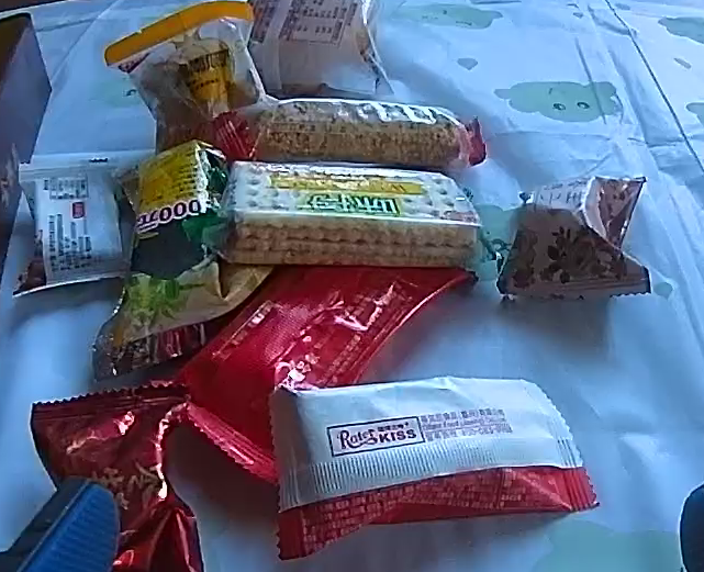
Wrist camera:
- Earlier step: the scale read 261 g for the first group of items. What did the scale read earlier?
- The scale read 261 g for the first group of items.
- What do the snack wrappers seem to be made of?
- Thin plastic film
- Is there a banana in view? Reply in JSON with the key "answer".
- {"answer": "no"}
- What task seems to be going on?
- Picking up or sorting packaged snacks
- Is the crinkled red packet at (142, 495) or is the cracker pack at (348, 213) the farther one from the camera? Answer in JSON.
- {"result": "cracker pack"}
